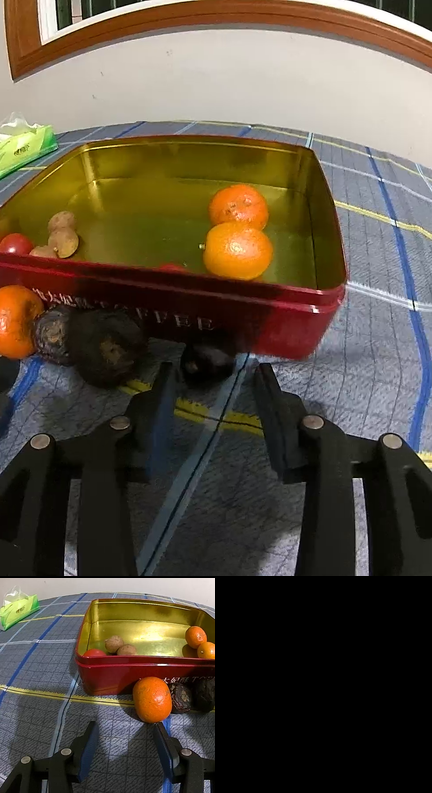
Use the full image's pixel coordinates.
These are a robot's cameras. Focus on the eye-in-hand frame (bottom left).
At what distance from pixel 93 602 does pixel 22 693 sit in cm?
18.7

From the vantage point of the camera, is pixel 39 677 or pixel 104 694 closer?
pixel 104 694

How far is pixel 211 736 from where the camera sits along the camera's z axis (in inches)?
4.37

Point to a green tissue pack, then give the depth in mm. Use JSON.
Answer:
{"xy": [17, 612], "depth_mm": 298}

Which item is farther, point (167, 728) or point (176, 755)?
point (167, 728)

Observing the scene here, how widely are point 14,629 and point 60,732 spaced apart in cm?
32.3

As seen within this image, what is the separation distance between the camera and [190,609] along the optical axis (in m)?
0.225

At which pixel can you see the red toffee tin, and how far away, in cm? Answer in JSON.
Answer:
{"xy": [161, 675], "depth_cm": 12.8}

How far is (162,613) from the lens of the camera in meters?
0.243

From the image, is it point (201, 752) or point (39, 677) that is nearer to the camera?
point (201, 752)

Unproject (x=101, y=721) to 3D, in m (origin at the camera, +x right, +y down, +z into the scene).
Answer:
(-0.006, 0.034, 0.133)

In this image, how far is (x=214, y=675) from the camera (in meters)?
0.127

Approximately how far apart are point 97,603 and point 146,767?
257 millimetres

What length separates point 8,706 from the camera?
147 mm

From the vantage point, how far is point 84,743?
8.6 centimetres

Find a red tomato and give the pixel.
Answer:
(94,652)

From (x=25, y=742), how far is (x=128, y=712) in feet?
0.370

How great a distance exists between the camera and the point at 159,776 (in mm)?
95

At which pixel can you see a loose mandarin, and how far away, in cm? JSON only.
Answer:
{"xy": [152, 699], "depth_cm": 10.6}

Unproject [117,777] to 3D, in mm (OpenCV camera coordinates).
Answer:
(6, 76, 99)

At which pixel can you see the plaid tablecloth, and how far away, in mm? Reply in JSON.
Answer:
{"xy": [21, 716], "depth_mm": 139}

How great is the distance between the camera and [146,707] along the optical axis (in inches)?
4.19
